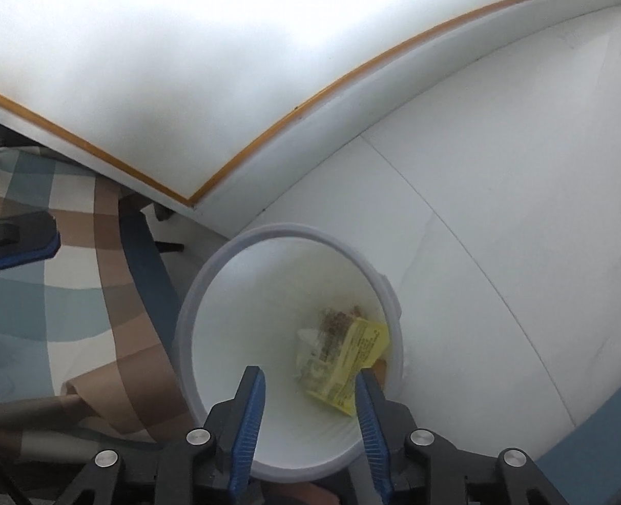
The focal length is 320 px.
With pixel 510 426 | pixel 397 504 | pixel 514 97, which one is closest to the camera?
pixel 397 504

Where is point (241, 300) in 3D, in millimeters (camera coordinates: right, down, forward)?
(-69, 47, 307)

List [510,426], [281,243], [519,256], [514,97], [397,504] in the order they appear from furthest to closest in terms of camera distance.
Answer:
[514,97]
[519,256]
[510,426]
[281,243]
[397,504]

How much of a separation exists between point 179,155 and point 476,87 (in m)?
0.507

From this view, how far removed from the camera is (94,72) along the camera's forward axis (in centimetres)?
23.2

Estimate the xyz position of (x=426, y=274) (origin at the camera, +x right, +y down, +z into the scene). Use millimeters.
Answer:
(159, 27, 415)

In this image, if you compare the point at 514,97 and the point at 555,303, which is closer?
the point at 555,303

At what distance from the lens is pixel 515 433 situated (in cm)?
29.7

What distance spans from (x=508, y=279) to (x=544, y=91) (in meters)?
0.377

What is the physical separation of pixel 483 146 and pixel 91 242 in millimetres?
558

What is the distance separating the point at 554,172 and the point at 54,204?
0.688m

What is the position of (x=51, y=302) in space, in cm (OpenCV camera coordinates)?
(-22.9, 3.5, 20.7)

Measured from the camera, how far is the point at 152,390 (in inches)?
6.65

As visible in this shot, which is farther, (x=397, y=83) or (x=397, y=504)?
(x=397, y=83)

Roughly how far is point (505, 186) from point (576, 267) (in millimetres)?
158

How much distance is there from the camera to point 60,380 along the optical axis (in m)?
0.161

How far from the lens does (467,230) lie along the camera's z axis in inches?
16.03

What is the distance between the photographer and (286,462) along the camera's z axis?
0.201 m

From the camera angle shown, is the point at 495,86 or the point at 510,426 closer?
the point at 510,426

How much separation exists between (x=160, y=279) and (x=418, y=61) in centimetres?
52.6

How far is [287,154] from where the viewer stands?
18.80 inches

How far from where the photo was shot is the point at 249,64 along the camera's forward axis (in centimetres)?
33.1

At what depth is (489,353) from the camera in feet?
1.142
